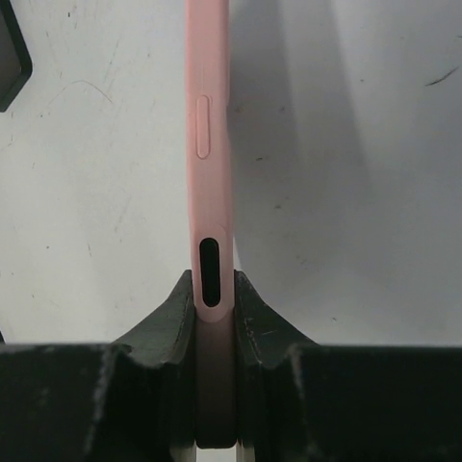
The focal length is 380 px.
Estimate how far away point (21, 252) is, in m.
0.35
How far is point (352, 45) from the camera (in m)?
0.14
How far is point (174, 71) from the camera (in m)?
0.19
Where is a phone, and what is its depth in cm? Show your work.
Position in the image: (208, 55)
Endpoints: (190, 224), (232, 223)
Apparent size = sqrt((232 - 190)^2 + (224 - 223)^2) = 42 px
Actual size: about 1.2 cm
Depth = focal length * actual size / apparent size = 380 * 1.2 / 42 = 10.9 cm
